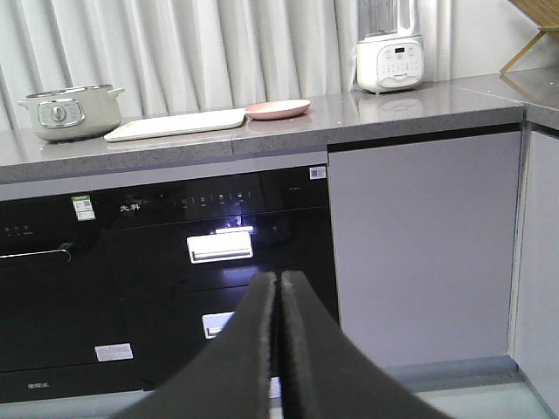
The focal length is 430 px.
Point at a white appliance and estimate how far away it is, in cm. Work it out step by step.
Location: (389, 54)
Edges: (357, 46), (422, 46)
Apparent span = 422 - 357 = 65 px
Physical span ≈ 20.3 cm
Distance from the camera = focal length * physical span / apparent span = 430 * 20.3 / 65 = 134.3 cm
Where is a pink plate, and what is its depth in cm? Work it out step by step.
Location: (284, 108)
Edges: (246, 113), (309, 106)
Apparent span = sqrt((309 - 246)^2 + (113 - 106)^2) = 63 px
Physical span ≈ 19.0 cm
Distance from the camera = focal length * physical span / apparent span = 430 * 19.0 / 63 = 129.7 cm
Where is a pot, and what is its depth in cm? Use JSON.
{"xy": [72, 113], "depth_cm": 120.0}
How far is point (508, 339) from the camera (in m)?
1.242
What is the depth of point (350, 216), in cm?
112.6
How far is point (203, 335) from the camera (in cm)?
125.5
